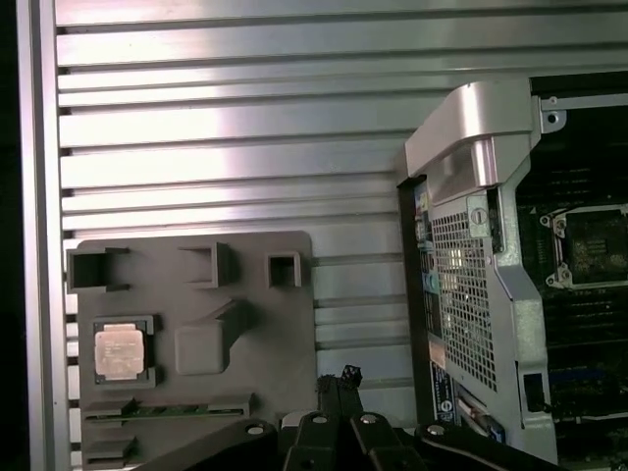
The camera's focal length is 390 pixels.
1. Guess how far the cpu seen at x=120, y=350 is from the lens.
It's roughly 343 millimetres from the lens.
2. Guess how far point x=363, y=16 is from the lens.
It's roughly 380 millimetres from the lens.
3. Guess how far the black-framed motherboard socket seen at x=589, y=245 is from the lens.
It's roughly 355 millimetres from the lens.
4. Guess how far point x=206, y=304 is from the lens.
It's roughly 361 millimetres from the lens.
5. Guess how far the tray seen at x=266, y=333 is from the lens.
It's roughly 362 millimetres from the lens.
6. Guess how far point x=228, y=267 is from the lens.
It's roughly 358 millimetres from the lens.
